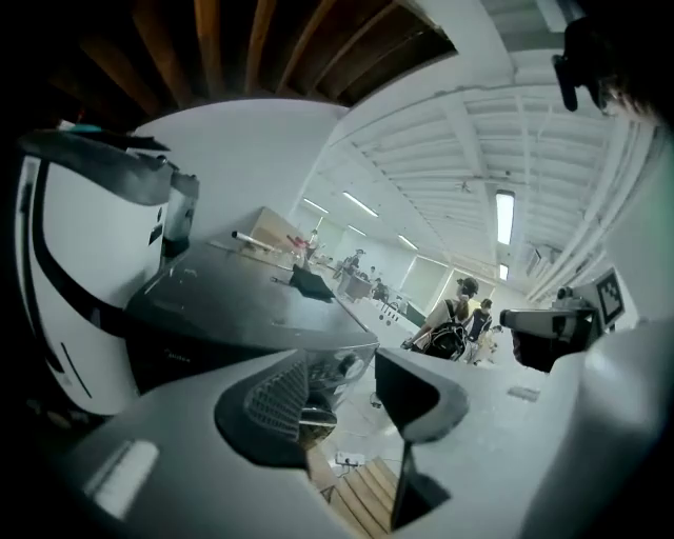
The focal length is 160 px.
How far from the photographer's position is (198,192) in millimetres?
862

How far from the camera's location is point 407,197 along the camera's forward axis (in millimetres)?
2835

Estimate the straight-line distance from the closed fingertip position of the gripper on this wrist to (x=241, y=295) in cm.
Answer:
34.2

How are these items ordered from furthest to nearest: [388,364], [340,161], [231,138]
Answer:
[340,161] → [231,138] → [388,364]

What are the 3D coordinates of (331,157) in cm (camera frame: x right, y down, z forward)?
(-14.6, -209.2, 253.9)

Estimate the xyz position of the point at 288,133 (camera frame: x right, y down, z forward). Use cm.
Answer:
(-47.0, -127.5, 115.0)

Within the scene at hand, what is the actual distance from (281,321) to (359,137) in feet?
8.038

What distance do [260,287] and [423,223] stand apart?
4000 millimetres

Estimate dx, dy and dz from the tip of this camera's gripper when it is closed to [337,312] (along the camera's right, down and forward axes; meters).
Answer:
(-0.014, 0.088, 0.428)

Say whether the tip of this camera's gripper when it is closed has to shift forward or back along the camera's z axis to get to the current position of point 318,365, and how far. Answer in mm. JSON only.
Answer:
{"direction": "forward", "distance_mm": 200}

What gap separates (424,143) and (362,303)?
3043 millimetres

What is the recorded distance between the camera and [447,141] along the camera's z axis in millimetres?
1186

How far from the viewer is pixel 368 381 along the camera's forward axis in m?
1.731

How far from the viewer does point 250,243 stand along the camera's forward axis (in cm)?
84.5

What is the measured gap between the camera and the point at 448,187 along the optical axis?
1.887m

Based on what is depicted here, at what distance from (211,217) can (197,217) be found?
12.3 centimetres

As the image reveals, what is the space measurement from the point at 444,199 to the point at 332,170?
227.1cm

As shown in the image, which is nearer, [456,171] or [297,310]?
[297,310]

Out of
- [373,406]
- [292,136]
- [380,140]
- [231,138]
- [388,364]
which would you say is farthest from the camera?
[380,140]

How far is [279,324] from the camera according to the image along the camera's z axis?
32.0 centimetres

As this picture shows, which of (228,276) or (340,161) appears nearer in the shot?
(228,276)

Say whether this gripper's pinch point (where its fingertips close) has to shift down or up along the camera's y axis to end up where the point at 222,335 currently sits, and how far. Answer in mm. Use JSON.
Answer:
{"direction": "down", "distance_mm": 49}

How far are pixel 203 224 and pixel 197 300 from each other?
1.353m

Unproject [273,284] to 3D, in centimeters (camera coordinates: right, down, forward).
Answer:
(-21.8, 4.4, 50.1)

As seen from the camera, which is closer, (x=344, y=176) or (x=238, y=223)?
(x=238, y=223)

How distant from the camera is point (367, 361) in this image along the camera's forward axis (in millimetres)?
420

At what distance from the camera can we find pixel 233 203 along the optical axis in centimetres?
120.2
